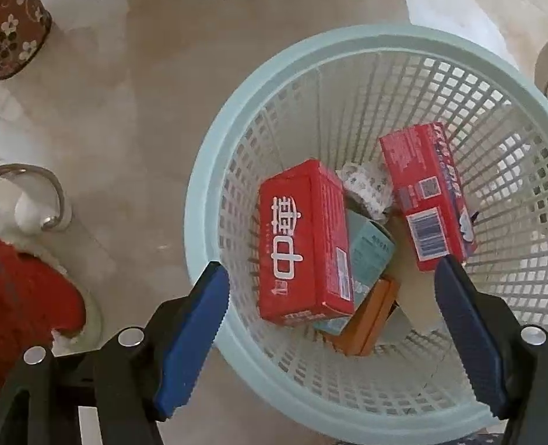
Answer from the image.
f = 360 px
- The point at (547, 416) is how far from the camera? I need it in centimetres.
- Around 4.4 centimetres.
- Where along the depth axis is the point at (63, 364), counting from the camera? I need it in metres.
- It's about 0.077 metres away.
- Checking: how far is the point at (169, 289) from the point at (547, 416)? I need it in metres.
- Close to 0.411 metres.
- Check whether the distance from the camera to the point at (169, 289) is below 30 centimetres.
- no
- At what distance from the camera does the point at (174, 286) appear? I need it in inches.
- I'd estimate 16.3 inches.
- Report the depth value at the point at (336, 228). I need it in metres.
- It's 0.231 metres away.
